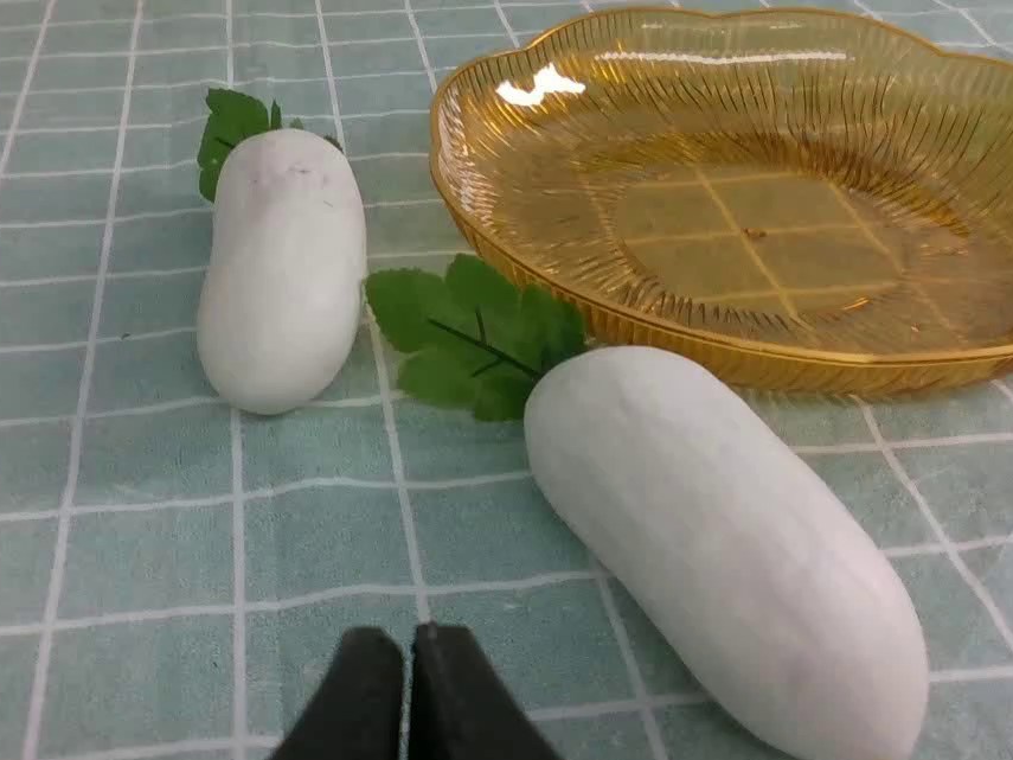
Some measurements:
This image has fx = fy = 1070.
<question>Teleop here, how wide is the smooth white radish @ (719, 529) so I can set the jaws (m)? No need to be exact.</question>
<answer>Approximately 0.05 m.</answer>
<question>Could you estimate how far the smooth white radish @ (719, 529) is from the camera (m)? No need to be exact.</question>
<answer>It's roughly 0.23 m from the lens.</answer>
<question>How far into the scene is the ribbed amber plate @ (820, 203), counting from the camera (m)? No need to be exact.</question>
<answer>That's 0.42 m.</answer>
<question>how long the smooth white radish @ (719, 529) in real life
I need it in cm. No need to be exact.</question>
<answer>12 cm or so.</answer>
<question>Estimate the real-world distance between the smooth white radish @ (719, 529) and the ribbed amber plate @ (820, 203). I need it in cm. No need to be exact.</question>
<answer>They're about 24 cm apart.</answer>
